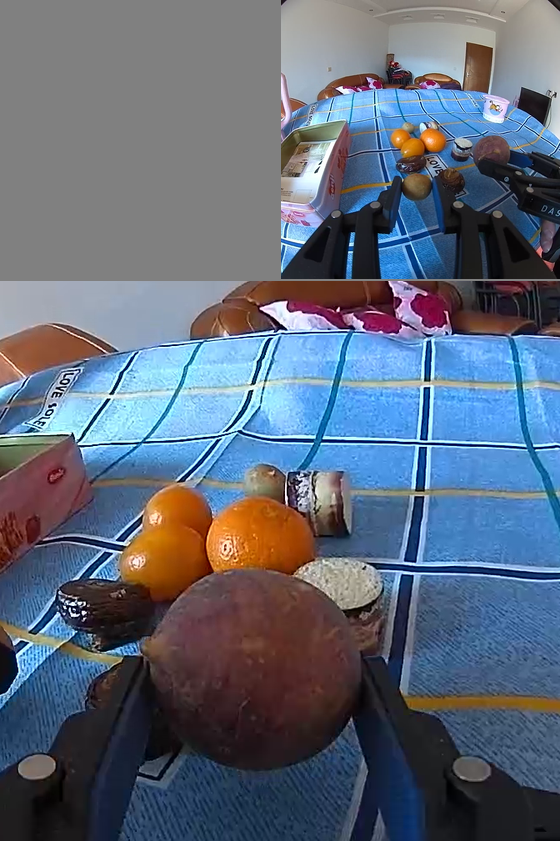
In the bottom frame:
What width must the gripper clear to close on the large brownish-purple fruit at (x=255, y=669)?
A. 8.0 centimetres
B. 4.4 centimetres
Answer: B
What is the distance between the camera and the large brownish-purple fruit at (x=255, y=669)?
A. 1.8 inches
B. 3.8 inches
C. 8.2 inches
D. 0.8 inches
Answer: B
